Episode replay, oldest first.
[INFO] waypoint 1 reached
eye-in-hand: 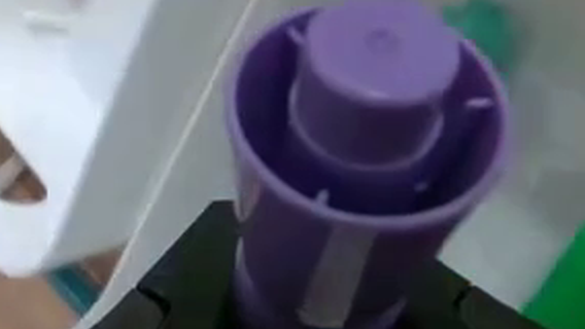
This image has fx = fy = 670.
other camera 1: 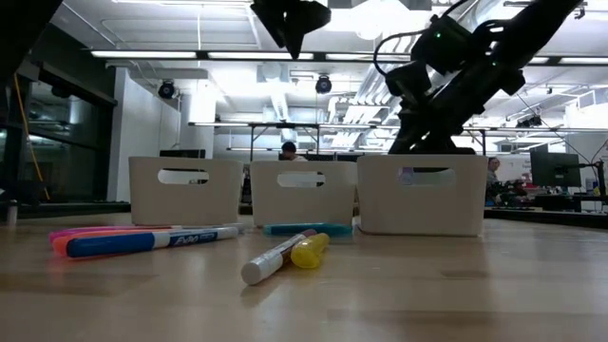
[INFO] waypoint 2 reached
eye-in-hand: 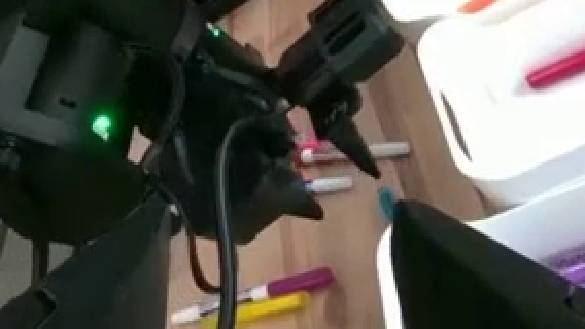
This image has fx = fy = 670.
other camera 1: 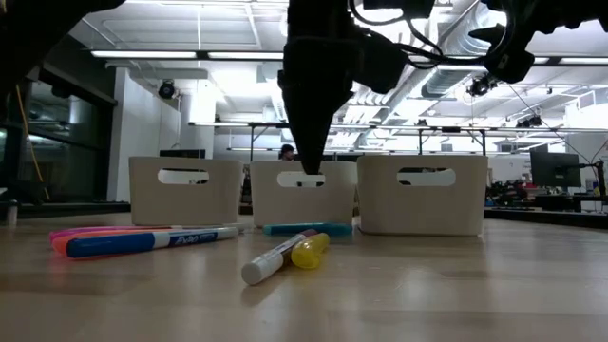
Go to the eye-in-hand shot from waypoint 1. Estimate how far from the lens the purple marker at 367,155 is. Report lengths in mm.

53

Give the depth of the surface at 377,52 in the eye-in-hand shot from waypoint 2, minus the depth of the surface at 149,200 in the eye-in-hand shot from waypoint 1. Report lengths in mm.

144

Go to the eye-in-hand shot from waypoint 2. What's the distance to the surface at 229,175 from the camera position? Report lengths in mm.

281

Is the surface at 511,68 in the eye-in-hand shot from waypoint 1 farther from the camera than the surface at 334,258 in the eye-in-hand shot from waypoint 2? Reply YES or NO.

NO

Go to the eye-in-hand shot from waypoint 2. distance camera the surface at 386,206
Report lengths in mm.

458

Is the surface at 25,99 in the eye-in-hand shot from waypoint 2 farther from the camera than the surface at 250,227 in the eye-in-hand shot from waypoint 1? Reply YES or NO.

YES

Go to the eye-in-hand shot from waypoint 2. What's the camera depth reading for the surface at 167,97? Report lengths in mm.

293

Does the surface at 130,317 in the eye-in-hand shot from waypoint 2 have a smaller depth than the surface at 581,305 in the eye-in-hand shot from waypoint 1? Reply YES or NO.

YES

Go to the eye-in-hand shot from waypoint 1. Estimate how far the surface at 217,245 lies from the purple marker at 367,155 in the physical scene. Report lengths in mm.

40

